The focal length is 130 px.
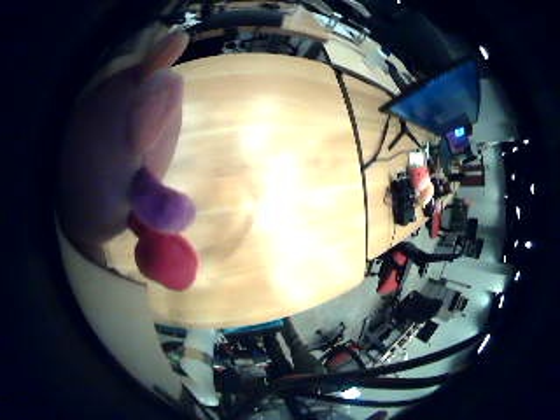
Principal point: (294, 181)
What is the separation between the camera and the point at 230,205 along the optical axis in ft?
0.800

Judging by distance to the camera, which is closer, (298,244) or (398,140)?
(298,244)

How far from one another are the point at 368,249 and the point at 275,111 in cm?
53.2

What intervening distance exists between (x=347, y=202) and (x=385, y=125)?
44.3cm

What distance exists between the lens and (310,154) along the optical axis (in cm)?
29.6

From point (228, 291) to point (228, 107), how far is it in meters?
0.413

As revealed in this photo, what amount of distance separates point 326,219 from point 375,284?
201.2cm

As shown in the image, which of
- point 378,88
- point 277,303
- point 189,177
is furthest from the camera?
point 378,88

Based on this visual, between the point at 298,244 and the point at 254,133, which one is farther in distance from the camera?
the point at 298,244

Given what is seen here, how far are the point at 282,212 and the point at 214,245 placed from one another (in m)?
0.159

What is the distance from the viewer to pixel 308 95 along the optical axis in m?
0.296

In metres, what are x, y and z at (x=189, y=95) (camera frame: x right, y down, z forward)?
(-0.240, -0.231, 0.205)

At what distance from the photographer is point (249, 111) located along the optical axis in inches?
9.91

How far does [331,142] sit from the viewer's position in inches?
12.39

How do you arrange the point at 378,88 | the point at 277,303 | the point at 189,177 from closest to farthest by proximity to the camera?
the point at 189,177 < the point at 277,303 < the point at 378,88

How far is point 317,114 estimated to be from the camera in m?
0.303

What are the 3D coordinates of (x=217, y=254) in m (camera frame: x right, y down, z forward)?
(-0.154, 0.125, 0.234)

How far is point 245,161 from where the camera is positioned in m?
0.253

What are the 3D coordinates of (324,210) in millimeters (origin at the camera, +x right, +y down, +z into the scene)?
(77, 41, 308)

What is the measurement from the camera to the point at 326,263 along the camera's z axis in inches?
12.27

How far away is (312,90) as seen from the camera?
299 millimetres

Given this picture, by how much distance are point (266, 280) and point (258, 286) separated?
0.98 inches

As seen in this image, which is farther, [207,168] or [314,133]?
[314,133]
